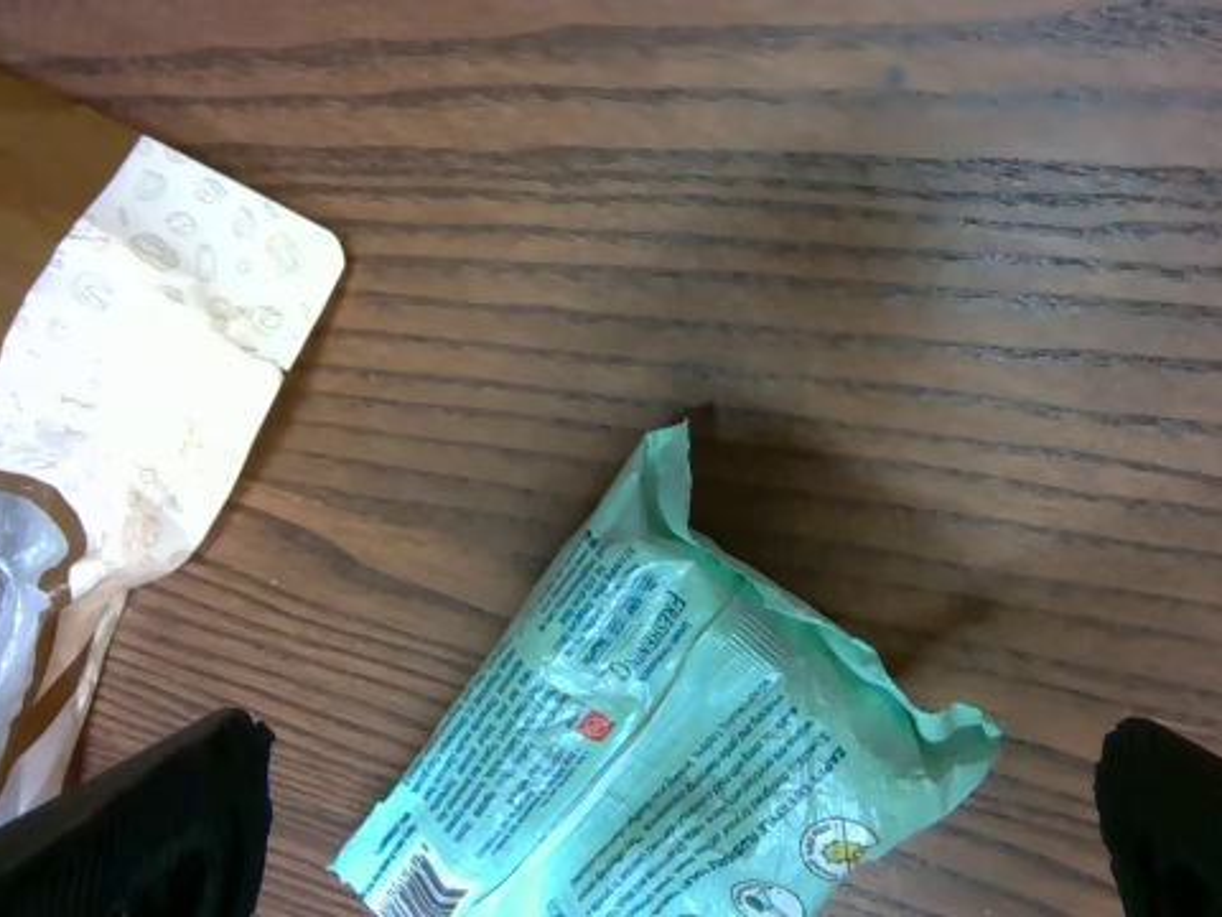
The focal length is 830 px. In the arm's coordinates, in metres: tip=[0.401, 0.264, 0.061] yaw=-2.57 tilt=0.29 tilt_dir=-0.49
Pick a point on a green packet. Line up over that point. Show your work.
Green packet: at (681, 755)
Spot straight below the gripper: (738, 639)
Offset right in the picture: about -0.009 m
Offset up in the picture: about -0.021 m
Picture right, in the arm's axes = (cos(yaw), sin(yaw)) = (cos(-2.57), sin(-2.57)) = (-0.841, -0.541)
Picture up, in the arm's axes = (-sin(yaw), cos(yaw)) = (0.541, -0.841)
Move = offset right * picture right + offset up * picture up = -0.009 * (-0.841, -0.541) + (-0.021) * (0.541, -0.841) = (-0.004, 0.023) m
Target = tip + move = (0.401, 0.264) + (-0.004, 0.023) = (0.397, 0.287) m
Length of the move = sqrt((-0.004)^2 + 0.023^2) = 0.023 m
Already lined up (within 0.02 m)? 0.023 >= 0.02, so no
